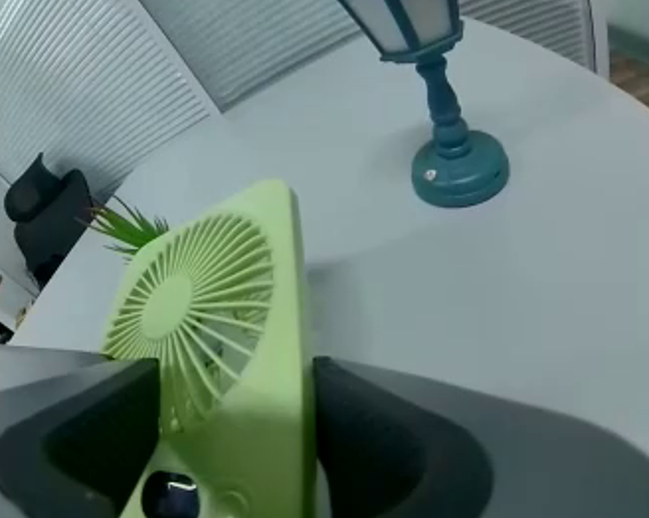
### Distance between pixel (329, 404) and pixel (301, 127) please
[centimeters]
40.5cm.

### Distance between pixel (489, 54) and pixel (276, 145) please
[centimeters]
31.3cm.

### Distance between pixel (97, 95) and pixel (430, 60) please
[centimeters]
93.4cm.

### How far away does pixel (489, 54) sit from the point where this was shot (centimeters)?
32.2cm.

